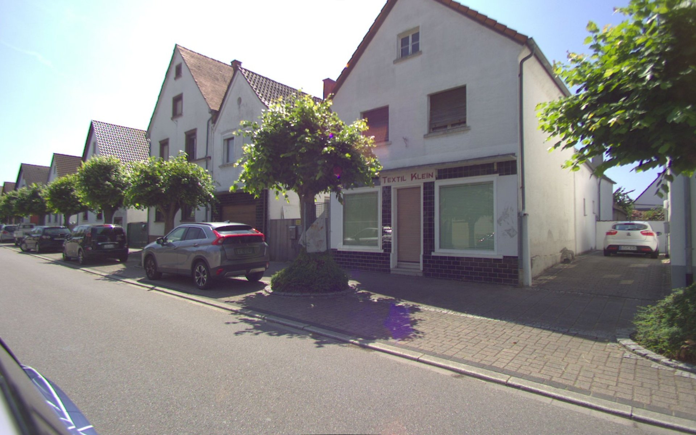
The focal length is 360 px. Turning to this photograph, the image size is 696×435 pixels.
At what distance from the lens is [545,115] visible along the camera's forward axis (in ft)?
17.7

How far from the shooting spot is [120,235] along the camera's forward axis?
15278 mm

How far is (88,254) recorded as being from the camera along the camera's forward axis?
14.4 m

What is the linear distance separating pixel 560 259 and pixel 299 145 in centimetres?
916

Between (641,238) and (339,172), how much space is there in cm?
1298

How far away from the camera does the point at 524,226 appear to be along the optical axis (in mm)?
8749

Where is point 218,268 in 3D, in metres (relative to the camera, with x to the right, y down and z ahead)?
(-2.92, 1.21, 8.54)

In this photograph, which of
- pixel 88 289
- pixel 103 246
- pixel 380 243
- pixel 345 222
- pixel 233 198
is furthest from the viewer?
pixel 233 198

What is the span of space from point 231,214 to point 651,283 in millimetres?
15743

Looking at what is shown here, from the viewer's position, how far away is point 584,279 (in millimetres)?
9257

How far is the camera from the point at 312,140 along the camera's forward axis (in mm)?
7340

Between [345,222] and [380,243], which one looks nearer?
[380,243]

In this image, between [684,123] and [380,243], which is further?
[380,243]

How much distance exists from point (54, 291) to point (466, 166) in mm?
10780

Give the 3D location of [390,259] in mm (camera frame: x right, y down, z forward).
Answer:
(1500, 1295, 11271)

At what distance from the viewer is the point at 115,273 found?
1225 centimetres

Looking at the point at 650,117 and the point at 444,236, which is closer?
the point at 650,117

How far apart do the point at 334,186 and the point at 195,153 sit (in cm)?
1350

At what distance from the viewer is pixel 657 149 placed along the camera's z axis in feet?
15.1

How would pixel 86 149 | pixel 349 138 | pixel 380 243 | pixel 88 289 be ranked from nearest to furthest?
pixel 349 138, pixel 88 289, pixel 380 243, pixel 86 149

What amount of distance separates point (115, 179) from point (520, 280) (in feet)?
63.4

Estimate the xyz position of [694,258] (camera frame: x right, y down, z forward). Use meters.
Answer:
(6.78, 0.79, 6.98)

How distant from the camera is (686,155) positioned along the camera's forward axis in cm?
525
